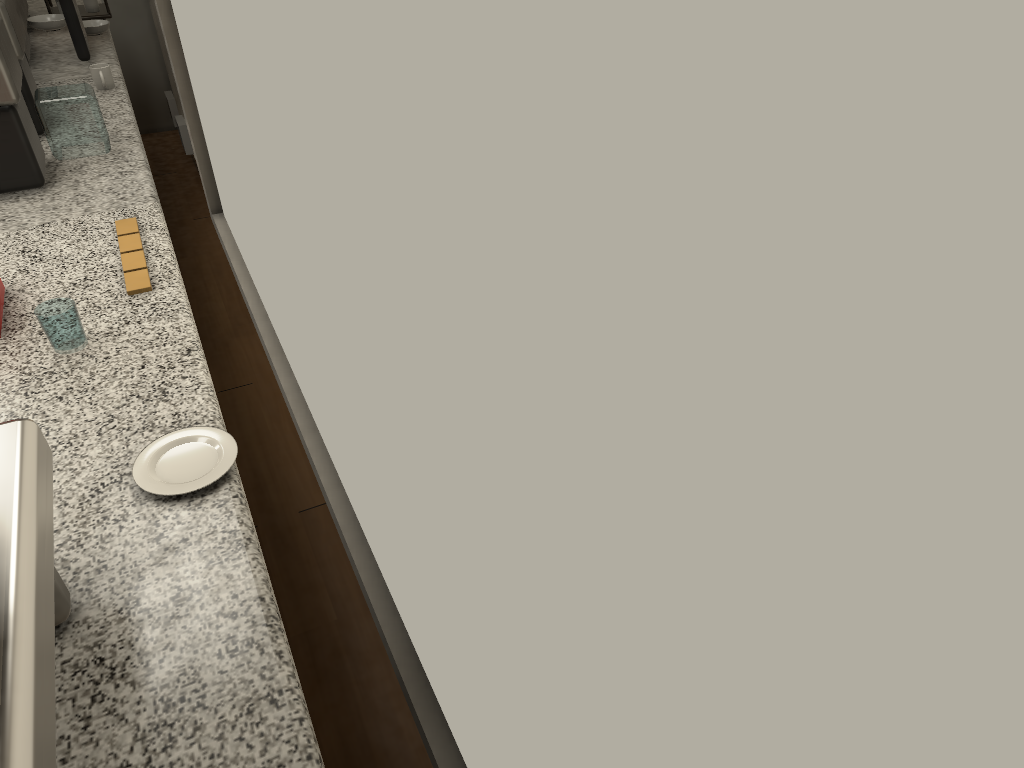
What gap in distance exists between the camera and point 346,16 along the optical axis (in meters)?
0.48

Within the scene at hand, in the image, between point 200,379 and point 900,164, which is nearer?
point 900,164

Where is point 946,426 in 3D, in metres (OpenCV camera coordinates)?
(0.096, 0.009, 0.161)

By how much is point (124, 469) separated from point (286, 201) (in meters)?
0.55

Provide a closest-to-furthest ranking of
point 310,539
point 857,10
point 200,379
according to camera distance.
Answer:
point 857,10
point 200,379
point 310,539

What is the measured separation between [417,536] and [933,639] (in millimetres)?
612

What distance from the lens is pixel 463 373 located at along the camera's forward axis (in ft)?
1.52

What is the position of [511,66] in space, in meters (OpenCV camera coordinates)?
(0.000, -0.129, 0.296)

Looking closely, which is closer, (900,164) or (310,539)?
(900,164)

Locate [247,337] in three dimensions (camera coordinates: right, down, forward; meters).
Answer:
(-1.140, -0.200, 3.148)

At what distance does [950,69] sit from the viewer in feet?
0.46

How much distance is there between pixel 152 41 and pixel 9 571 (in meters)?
5.13

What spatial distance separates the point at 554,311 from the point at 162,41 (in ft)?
16.95

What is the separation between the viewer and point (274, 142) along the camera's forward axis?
0.89 meters

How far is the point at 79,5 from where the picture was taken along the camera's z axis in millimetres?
3869

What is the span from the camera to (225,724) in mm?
848

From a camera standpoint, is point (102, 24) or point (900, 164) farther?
point (102, 24)

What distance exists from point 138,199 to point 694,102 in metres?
2.12

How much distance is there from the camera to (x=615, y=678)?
37.3 cm

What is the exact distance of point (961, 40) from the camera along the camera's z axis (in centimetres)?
13.6

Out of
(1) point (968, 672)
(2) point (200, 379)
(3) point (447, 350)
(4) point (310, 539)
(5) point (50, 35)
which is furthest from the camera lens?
(5) point (50, 35)

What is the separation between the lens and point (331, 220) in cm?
70.9

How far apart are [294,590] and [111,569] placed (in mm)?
1160
